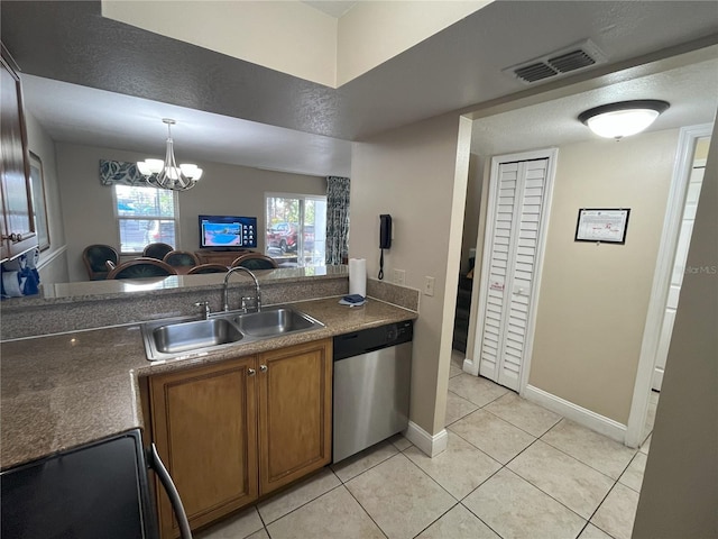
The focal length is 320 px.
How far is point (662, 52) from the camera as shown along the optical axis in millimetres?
1107

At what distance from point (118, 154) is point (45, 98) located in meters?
2.58

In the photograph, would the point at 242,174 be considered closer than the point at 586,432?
No

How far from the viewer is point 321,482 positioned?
5.98 feet

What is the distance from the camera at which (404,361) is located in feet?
6.78

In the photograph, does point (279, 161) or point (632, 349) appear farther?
point (279, 161)

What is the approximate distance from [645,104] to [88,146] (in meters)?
6.41

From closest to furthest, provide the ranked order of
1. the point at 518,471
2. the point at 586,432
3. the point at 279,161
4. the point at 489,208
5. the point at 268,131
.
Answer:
the point at 518,471, the point at 586,432, the point at 489,208, the point at 268,131, the point at 279,161

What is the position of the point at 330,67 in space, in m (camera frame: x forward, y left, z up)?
(1.48, 0.13, 0.94)

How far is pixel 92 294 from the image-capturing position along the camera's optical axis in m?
1.56

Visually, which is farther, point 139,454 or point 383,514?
point 383,514

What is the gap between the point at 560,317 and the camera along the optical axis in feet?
8.16

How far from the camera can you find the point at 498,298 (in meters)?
2.87

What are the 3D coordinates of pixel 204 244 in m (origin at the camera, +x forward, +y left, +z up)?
(5.80, 2.83, 0.46)

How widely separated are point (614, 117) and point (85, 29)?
90.8 inches

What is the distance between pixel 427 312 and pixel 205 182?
5.29 meters

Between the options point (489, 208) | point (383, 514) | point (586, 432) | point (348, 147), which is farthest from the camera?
point (348, 147)

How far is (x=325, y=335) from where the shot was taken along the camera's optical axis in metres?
1.66

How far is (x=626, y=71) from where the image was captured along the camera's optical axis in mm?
1216

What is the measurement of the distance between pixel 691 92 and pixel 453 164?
1.07 m

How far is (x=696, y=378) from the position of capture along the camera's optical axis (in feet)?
2.68

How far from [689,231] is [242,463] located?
3.67 metres

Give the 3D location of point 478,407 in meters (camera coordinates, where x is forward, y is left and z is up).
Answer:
(2.59, -0.98, -1.13)
